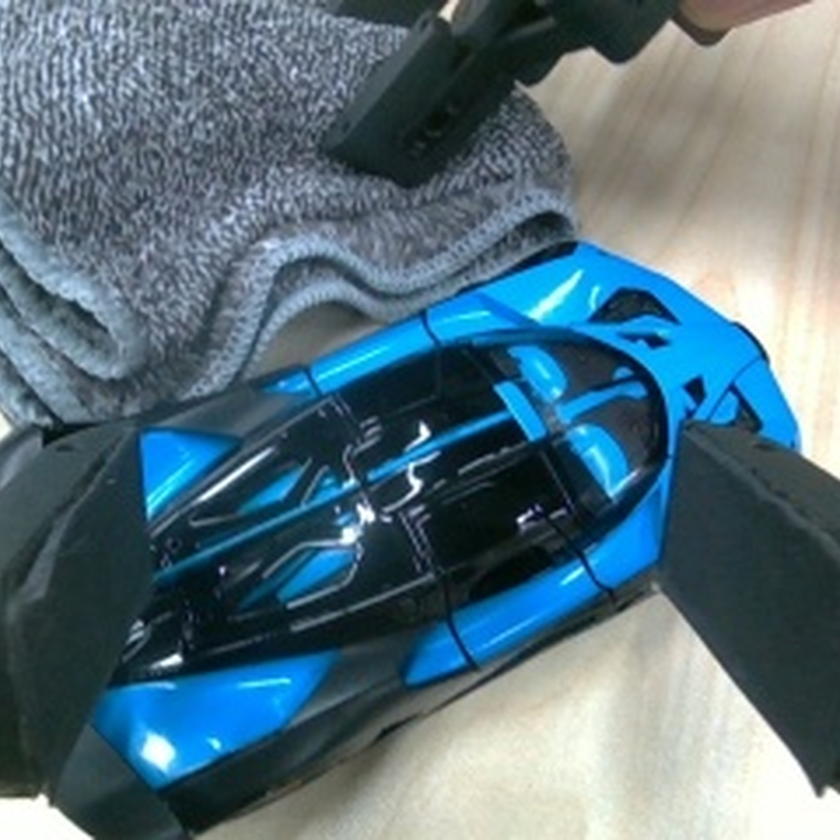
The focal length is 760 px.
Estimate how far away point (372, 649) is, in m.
0.114
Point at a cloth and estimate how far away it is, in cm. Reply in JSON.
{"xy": [117, 215], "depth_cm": 14.3}
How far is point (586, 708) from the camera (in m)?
0.137
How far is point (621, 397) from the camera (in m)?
0.133
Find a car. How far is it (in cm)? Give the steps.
Pixel: (407, 495)
Opposite edges: (313, 361), (466, 691)
Apparent size = √((466 - 313)² + (691 - 361)²) = 364 px
Real size ≈ 6.1 cm
Distance from the camera = focal length × real size / apparent size = 760 × 6.1 / 364 = 12.7 cm
